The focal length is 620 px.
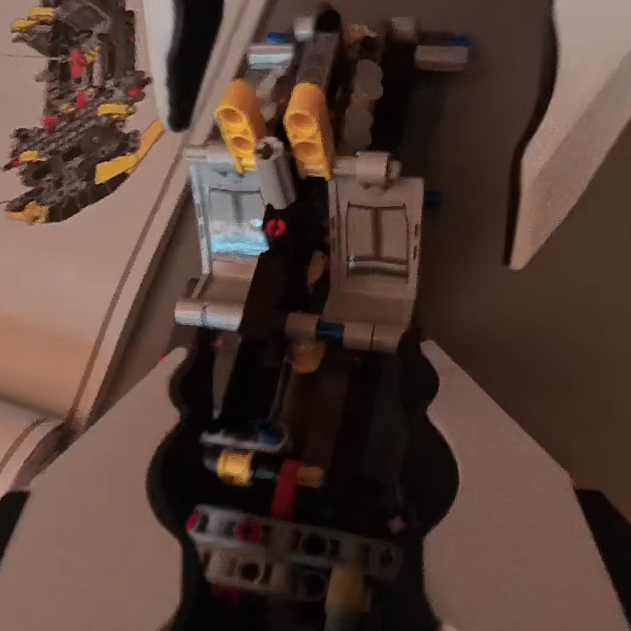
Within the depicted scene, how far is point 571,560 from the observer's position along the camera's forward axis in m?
0.078

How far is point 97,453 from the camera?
0.320ft

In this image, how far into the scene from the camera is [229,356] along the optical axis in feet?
0.572

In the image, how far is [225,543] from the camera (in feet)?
0.447

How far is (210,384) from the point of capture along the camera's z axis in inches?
4.95

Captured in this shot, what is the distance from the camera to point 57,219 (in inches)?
8.95

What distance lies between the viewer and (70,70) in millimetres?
266

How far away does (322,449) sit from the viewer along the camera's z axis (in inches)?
6.11

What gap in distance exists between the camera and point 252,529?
0.452 feet
